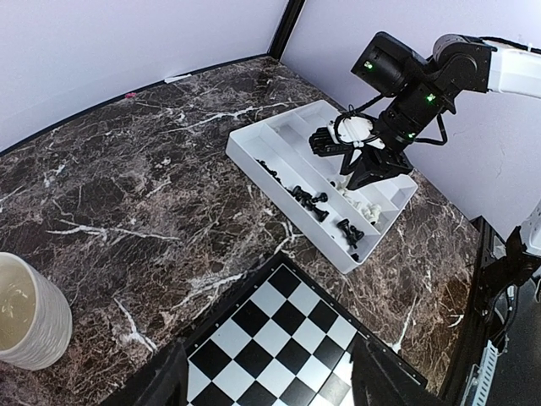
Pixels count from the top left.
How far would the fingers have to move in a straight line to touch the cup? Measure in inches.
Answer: 8.0 inches
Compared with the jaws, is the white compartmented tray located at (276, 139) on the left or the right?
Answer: right
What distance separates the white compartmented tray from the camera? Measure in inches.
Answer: 18.1 inches
